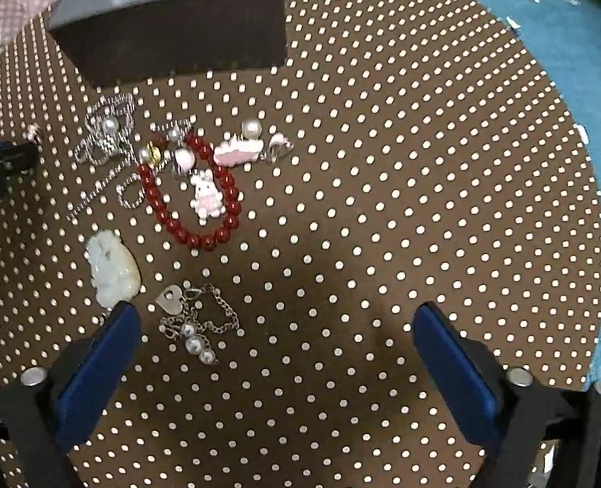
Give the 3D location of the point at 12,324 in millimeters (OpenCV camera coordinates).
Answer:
(-184, 59, 164)

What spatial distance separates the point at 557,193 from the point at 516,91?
79 mm

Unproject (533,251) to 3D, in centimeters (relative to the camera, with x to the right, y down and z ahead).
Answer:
(14.1, 0.8, 17.6)

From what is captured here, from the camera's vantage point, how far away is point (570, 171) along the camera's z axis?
0.19m

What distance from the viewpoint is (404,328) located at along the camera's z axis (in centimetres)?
17.0

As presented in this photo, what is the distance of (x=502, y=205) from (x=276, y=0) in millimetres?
171

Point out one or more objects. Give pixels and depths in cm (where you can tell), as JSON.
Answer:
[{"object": "pink cloud clip", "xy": [240, 150], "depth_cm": 17.4}, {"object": "grey box", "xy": [170, 7], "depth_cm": 13.8}, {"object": "red bead bracelet", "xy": [192, 203]}, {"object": "silver chain", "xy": [108, 141]}, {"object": "white jade pendant", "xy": [114, 273], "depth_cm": 16.6}, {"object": "teal bed", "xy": [557, 40]}]

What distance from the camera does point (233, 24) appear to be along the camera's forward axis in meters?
0.16

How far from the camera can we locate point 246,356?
16.6 cm

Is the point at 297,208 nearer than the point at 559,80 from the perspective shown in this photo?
Yes

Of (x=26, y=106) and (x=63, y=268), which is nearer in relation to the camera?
(x=63, y=268)

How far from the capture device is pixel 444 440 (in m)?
0.16

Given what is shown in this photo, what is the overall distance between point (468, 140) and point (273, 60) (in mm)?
131

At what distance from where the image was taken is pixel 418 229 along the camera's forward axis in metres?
0.18

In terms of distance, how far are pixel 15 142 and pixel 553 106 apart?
413 mm

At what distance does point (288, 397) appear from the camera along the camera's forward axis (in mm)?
162

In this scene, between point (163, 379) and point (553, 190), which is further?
point (553, 190)

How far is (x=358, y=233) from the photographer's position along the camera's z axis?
0.586 ft
